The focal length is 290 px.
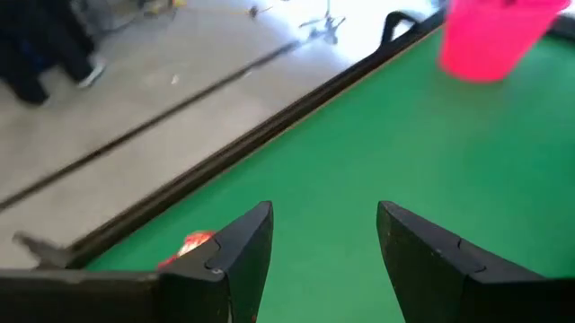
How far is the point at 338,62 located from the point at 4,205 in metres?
1.999

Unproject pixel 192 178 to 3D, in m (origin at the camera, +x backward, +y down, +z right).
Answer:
(-0.353, 0.017, -0.118)

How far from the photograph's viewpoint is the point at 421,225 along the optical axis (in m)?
0.079

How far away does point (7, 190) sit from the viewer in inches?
57.04

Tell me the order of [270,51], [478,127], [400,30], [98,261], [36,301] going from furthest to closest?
[270,51]
[400,30]
[478,127]
[98,261]
[36,301]

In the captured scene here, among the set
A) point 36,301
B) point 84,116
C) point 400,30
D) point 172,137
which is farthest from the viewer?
point 84,116

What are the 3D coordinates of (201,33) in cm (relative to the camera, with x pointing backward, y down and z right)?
(-231.2, -104.7, -70.8)

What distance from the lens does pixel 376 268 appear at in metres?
0.287

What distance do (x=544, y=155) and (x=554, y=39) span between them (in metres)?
0.299

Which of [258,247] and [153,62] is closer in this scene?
[258,247]

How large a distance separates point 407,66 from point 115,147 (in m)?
1.604

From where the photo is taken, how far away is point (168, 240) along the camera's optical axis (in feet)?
1.046

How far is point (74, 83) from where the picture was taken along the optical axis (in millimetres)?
1935

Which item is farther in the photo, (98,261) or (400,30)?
(400,30)

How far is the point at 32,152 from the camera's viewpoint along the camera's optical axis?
5.273 feet

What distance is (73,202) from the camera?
1.381 m

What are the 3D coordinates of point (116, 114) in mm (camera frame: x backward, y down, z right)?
(-1767, -306, -1065)

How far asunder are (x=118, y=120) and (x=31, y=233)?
736mm

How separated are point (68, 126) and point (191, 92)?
2.457 feet

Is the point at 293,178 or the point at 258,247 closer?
the point at 258,247

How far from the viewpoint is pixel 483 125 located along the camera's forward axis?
0.396 m

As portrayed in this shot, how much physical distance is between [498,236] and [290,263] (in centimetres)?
21.8

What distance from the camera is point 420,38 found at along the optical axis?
536 millimetres
